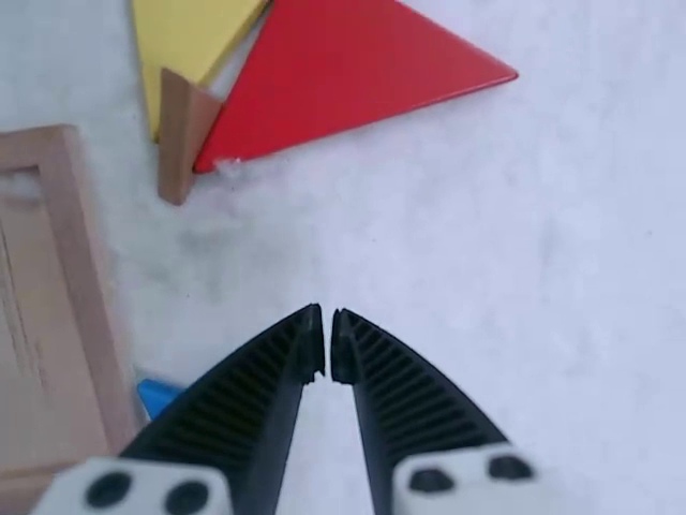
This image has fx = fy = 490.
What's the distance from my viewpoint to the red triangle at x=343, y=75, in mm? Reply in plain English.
The red triangle at x=343, y=75 is at a depth of 139 mm.

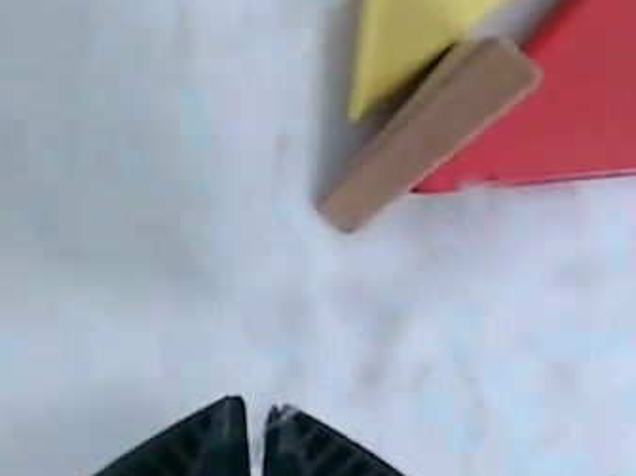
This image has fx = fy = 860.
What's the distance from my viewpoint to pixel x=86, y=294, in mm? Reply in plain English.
Pixel x=86, y=294 is at a depth of 151 mm.

